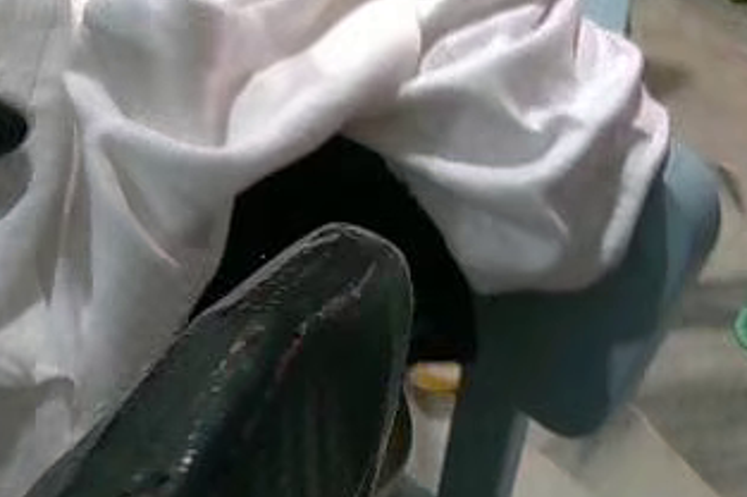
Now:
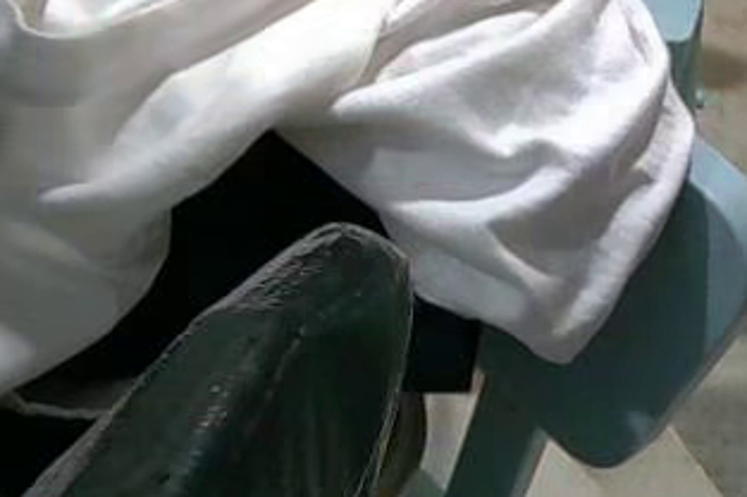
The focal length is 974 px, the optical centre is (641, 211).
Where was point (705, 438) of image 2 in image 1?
[683, 430]
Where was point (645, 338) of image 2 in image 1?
[604, 300]
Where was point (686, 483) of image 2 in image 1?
[670, 475]
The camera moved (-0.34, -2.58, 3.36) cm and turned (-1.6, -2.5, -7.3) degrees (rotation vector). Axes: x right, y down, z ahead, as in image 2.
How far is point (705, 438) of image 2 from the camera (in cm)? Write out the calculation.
In image 1: (683, 430)
Lens distortion: small
Corrected for the turn = (683, 430) rotated by (1.6, 2.5, 7.3) degrees = (699, 408)
Parallax in y = 408 - 438 = -30 px
Pixels from centre = 408 - 211 = 197 px
Depth = (focal length * move down - pixels from centre * move ahead) / parallax = (974 * (-2.58) - 197 * 3.36) / (-30) = (-2512.92 - 661.92) / (-30) = -3174.84 / (-30) = 105.8 cm
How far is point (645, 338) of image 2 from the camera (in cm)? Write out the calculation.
In image 1: (604, 300)
Lens distortion: small
Corrected for the turn = (604, 300) rotated by (1.6, 2.5, 7.3) degrees = (637, 270)
Parallax in y = 270 - 338 = -68 px
Pixels from centre = 270 - 211 = 59 px
Depth = (focal length * move down - pixels from centre * move ahead) / parallax = (974 * (-2.58) - 59 * 3.36) / (-68) = (-2512.92 - 198.24) / (-68) = -2711.16 / (-68) = 39.9 cm
